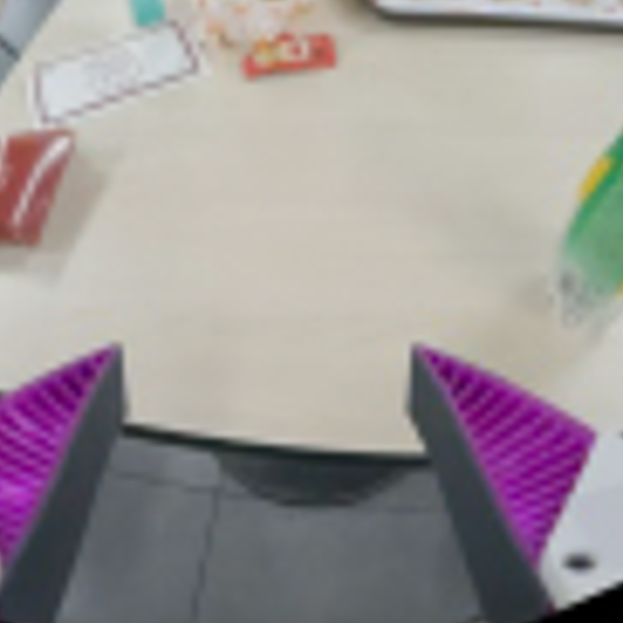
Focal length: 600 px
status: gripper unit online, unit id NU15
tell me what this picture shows a gripper with purple ribbed fingers is held over a pale tabletop with a few packets and other items around its edges.
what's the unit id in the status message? the unit id is NU15.
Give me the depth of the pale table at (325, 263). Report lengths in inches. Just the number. 15.6
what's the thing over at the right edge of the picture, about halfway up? a green package with some yellow on it
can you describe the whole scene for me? it's a close view down onto a light wood-look table, with two gripper fingers, purple and dark grey, reaching in from the bottom. a few colourful items sit around the edges of the table while the middle is clear. below the table's edge you can see a grey tiled floor.
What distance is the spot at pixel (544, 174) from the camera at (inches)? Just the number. 16.5
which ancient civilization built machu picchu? machu picchu was built by the inca.
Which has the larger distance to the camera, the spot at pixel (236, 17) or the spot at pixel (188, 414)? spot at pixel (236, 17)
